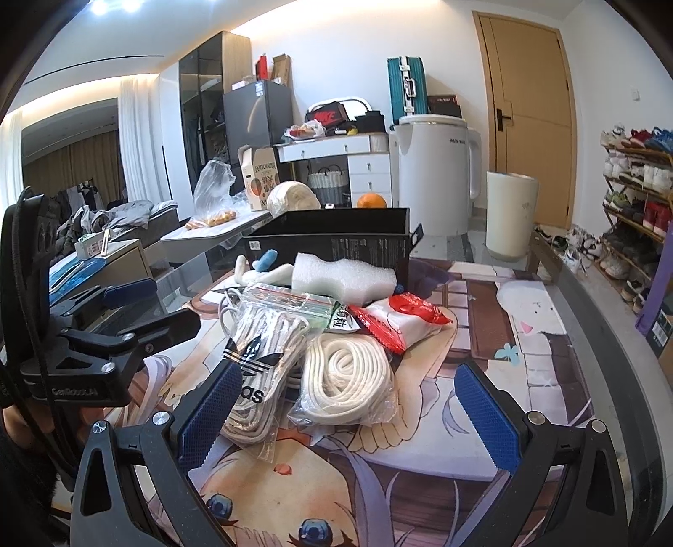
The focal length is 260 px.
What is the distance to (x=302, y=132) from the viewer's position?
1.887 meters

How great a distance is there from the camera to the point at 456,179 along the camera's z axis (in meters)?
0.400

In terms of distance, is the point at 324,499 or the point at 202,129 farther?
the point at 202,129

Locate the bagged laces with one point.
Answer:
(257,358)

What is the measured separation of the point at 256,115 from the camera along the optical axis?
182.8 cm

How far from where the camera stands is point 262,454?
0.421 feet

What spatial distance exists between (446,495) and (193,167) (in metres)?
3.341

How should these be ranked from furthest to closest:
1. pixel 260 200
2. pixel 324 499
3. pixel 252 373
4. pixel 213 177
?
pixel 260 200, pixel 213 177, pixel 252 373, pixel 324 499

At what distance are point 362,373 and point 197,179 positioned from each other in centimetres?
321.1

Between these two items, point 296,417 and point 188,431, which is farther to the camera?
point 296,417

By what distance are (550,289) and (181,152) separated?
3493 mm

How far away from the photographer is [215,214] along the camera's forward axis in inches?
44.19

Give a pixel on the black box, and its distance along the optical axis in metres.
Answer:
(337, 236), 0.238 metres

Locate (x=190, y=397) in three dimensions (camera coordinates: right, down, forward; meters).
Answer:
(-0.056, 0.037, 0.072)

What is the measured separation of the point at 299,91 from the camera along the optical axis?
2020mm

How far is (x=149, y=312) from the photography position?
0.297 meters

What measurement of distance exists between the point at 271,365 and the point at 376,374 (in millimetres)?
66

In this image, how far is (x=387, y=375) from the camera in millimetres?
160

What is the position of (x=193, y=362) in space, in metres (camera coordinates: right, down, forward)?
(-0.144, 0.066, 0.201)
